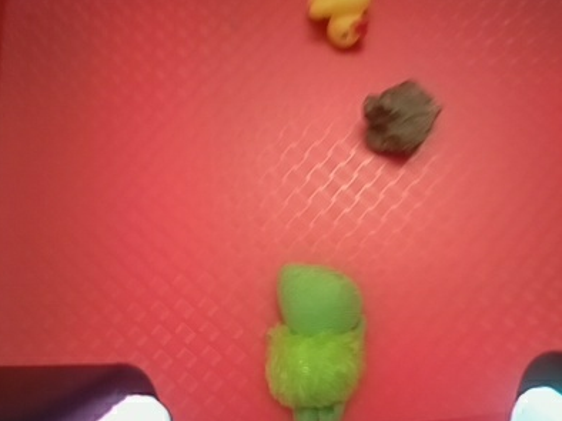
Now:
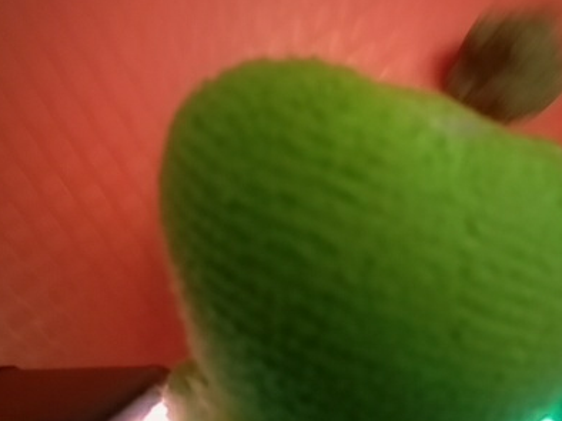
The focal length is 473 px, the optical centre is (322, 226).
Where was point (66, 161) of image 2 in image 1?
[165, 266]
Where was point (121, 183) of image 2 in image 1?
[199, 268]
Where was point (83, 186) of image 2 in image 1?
[178, 277]
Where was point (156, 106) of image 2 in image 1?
[206, 218]
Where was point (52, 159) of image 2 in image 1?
[156, 267]
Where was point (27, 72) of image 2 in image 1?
[131, 223]
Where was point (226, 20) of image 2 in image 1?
[229, 157]
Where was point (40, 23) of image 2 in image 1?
[130, 195]
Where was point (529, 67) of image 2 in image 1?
[409, 114]
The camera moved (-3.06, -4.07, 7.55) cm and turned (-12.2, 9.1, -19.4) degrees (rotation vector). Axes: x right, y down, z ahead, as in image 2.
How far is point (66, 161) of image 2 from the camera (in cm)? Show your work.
Same point in image 1: (165, 266)
Lens distortion: too large to triangulate
Estimated depth ≈ 13.6 cm
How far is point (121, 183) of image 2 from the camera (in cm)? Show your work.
Same point in image 1: (199, 268)
Lens distortion: small
Corrected for the turn = (199, 268) rotated by (12.2, -9.1, 19.4) degrees = (123, 108)
Disparity in y = 108 - 183 = -75 px
Pixels from centre = 108 - 226 = -118 px
Depth = (focal length * move down - pixels from centre * move ahead) / disparity = (473 * (-4.07) - (-118) * 7.55) / (-75) = (-1925.11 - (-890.9)) / (-75) = -1034.21 / (-75) = 13.8 cm
